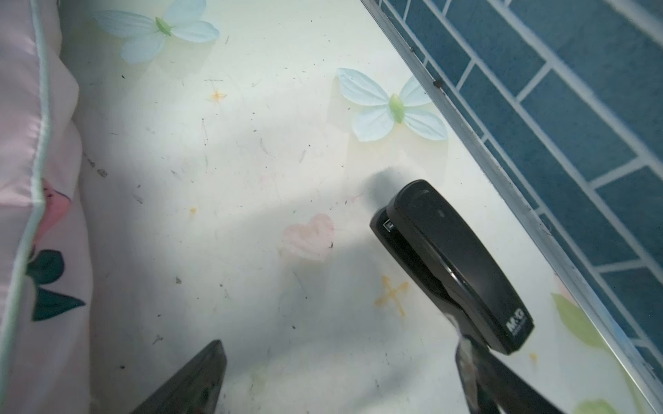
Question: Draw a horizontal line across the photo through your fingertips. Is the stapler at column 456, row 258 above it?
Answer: Yes.

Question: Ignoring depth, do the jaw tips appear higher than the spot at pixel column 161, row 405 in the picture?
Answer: Yes.

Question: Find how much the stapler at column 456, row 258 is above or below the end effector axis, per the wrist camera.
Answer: Up 9 mm.

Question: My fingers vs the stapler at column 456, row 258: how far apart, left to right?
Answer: Right 68 mm.

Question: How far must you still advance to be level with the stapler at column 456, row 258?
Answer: 43 mm.

